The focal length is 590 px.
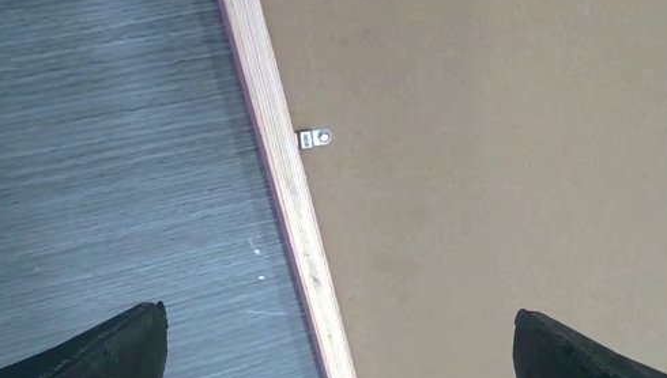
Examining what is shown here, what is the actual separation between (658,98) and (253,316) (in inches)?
10.53

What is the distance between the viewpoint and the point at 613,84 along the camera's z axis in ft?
1.112

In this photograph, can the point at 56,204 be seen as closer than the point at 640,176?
Yes

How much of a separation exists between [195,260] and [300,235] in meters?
0.053

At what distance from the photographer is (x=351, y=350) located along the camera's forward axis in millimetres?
326

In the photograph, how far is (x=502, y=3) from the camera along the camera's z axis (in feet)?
1.008

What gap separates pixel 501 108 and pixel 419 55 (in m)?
0.057

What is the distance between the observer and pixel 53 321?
0.910 feet

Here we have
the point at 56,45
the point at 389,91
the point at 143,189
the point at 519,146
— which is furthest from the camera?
the point at 519,146

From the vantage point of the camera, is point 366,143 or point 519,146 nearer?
point 366,143

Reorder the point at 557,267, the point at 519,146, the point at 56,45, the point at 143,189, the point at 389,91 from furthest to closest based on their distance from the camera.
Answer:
the point at 557,267
the point at 519,146
the point at 389,91
the point at 143,189
the point at 56,45

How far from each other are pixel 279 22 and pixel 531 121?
0.492ft

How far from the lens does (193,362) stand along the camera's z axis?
30.3cm

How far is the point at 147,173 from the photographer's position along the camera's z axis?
10.88 inches

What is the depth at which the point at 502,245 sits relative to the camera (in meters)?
0.343

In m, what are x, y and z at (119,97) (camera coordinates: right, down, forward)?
(-0.094, -0.040, 0.266)

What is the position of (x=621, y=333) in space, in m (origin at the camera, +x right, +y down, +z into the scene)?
(0.196, 0.099, 0.387)

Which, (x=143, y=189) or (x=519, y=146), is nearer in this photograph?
(x=143, y=189)

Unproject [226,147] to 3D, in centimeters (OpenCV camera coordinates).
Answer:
(-5.1, -1.9, 28.5)

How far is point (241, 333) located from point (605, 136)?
0.780 ft

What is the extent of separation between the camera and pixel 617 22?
0.329 m

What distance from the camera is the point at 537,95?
12.85 inches

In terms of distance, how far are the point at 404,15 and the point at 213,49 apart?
9.4cm
